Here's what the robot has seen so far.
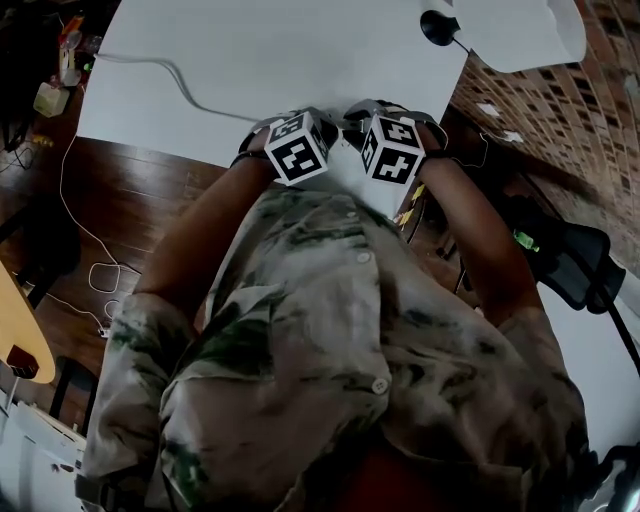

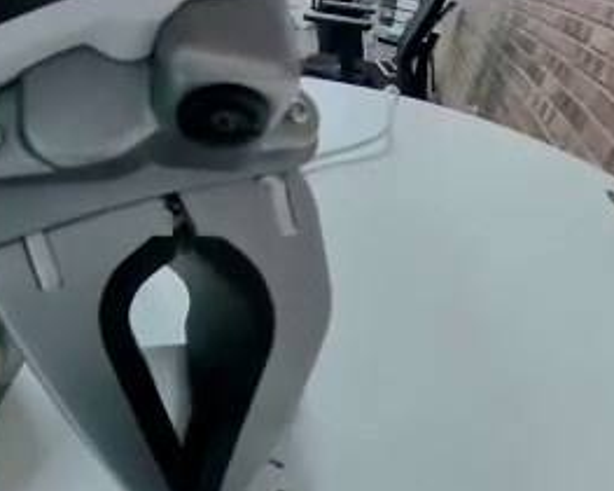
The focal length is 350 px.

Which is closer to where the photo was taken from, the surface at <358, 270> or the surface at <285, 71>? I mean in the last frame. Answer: the surface at <285, 71>
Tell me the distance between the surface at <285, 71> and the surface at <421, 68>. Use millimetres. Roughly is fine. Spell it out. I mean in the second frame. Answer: one thousand six hundred thirty-seven millimetres
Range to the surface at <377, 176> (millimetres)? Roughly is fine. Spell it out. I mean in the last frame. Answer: three hundred thirty-four millimetres
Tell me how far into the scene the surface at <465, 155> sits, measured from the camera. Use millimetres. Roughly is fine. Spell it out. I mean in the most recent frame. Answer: four hundred one millimetres
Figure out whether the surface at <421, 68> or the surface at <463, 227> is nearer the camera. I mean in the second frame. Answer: the surface at <463, 227>
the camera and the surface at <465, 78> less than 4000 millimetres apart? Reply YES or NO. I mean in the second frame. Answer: YES
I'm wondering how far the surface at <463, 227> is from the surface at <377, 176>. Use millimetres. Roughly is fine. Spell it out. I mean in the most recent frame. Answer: eighty-seven millimetres
